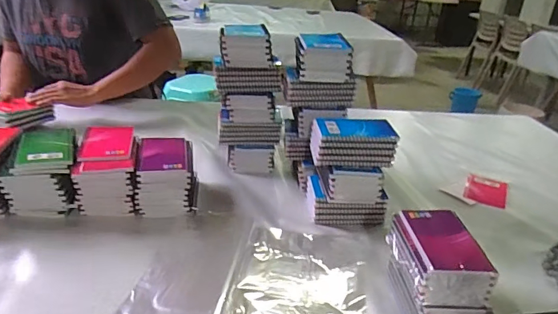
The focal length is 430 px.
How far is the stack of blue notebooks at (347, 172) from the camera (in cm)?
76.3
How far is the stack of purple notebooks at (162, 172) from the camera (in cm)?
78.3
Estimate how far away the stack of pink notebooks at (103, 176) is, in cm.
77.4
